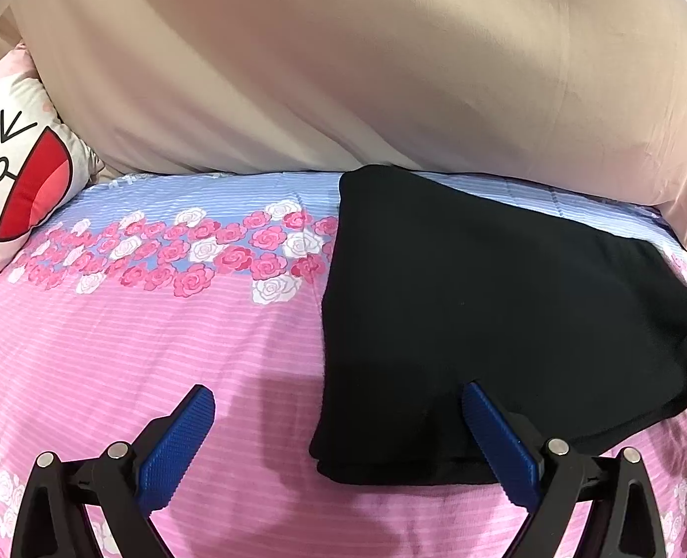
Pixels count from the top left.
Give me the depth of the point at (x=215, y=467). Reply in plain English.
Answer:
The z-distance from the camera to the point at (x=215, y=467) is 12.1 cm.
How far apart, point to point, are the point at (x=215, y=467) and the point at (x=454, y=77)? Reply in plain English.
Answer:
As the crow flies, the point at (x=215, y=467) to the point at (x=454, y=77) is 31.7 cm.
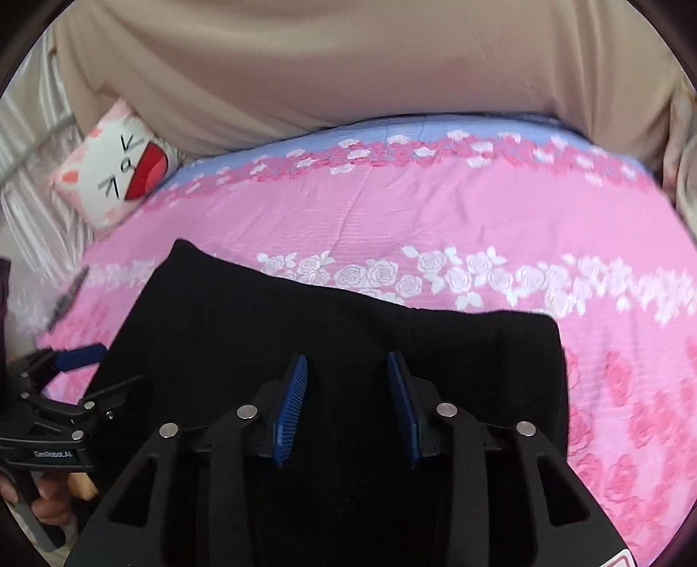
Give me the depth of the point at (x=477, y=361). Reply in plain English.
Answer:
The z-distance from the camera to the point at (x=477, y=361) is 10.6 cm.
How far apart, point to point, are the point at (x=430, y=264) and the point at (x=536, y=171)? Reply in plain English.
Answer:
As the crow flies, the point at (x=430, y=264) to the point at (x=536, y=171) is 24.5 cm.
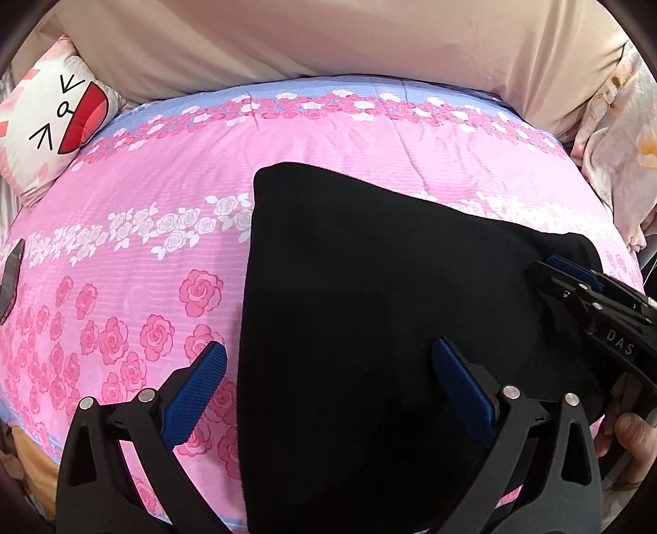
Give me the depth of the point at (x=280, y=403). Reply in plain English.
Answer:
The z-distance from the camera to the point at (x=280, y=403) is 9.8 cm.
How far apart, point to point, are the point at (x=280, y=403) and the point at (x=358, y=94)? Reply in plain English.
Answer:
As the crow flies, the point at (x=280, y=403) to the point at (x=358, y=94) is 49.0 cm.
